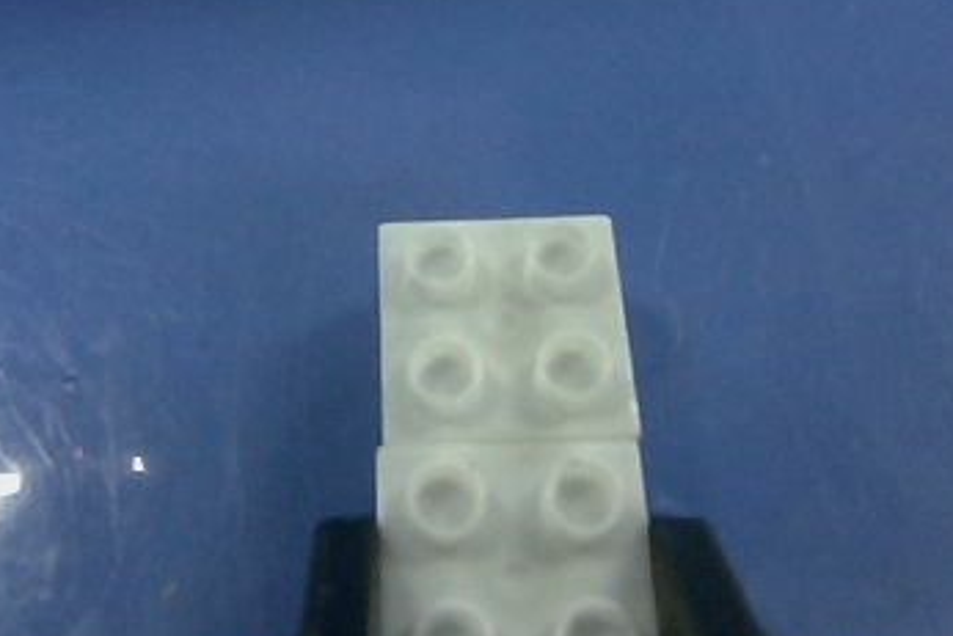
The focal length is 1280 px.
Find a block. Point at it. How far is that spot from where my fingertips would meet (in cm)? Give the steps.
Where the fingertips would meet: pixel (512, 598), depth ~ 16.0 cm
Block: pixel (502, 309), depth ~ 16.9 cm
Ahead = object depth - fingertip depth = 16.9 - 16.0 = 0.9 cm
Right of the fingertips ~ -0.1 cm
Down from the fingertips ~ -3.5 cm
Total distance = sqrt(ahead**2 + right**2 + down**2) = sqrt(0.9**2 + (-0.1)**2 + (-3.5)**2) = 3.6 cm
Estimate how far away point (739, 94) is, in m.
0.214
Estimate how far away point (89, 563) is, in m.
0.171
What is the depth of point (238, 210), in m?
0.202
